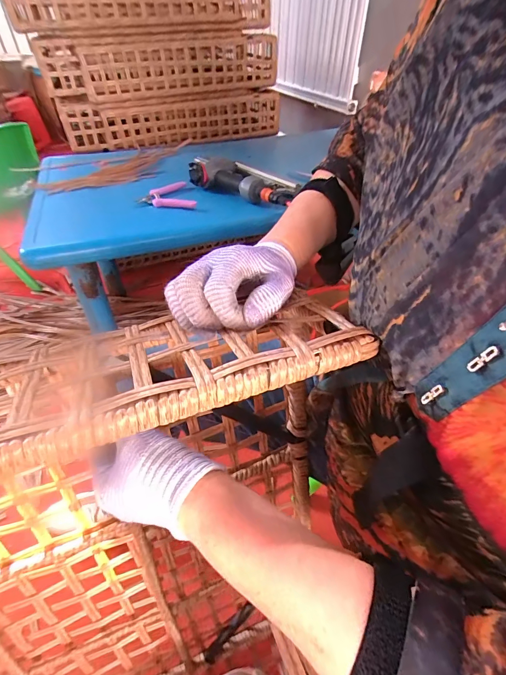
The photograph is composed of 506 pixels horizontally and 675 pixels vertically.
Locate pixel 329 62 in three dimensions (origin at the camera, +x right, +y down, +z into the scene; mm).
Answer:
(344, -1235, 1494)

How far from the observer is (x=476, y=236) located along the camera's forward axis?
174mm

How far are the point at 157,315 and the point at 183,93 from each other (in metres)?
0.714

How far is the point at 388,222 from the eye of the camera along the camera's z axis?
236 millimetres

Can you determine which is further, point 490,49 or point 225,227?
point 225,227

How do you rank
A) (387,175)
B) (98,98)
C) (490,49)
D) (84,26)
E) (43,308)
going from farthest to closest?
(43,308), (98,98), (84,26), (387,175), (490,49)

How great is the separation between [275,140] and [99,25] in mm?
566

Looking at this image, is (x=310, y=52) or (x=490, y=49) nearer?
(x=490, y=49)

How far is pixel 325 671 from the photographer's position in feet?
0.563

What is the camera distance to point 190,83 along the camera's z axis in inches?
41.01

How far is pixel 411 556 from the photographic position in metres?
0.279

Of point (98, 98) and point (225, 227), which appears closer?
point (225, 227)

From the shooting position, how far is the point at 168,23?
929mm

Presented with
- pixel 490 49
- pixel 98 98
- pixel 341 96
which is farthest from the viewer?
pixel 341 96

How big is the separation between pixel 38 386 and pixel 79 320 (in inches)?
40.86

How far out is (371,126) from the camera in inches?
12.94

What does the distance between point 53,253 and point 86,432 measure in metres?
0.536

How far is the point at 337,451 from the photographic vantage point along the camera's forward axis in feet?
1.117

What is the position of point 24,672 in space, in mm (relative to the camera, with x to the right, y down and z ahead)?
(-299, 438, 435)

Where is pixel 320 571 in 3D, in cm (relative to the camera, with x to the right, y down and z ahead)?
(3.9, 13.3, 18.9)

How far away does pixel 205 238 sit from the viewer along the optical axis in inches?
26.71

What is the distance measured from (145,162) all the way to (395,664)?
1059 mm

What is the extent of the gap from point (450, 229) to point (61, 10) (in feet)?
3.988
